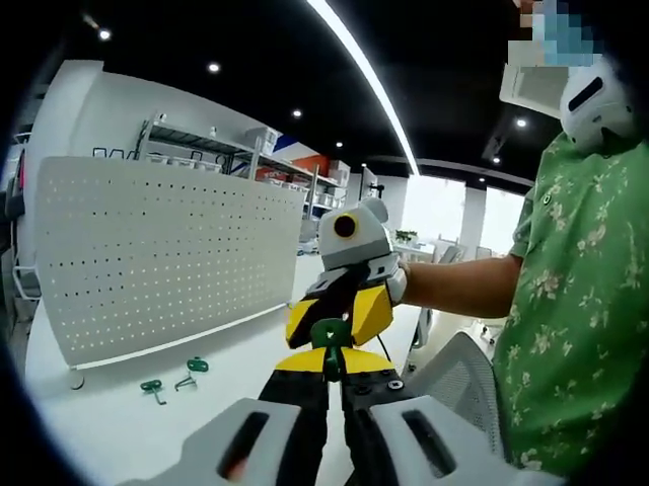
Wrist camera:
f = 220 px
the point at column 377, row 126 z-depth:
142 inches
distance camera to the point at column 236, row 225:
18 inches
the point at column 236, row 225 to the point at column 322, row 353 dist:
17 inches
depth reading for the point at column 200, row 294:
16 inches
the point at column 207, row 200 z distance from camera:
15 inches
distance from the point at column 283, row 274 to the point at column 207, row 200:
14 inches
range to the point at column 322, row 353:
4 inches
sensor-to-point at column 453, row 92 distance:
77 inches
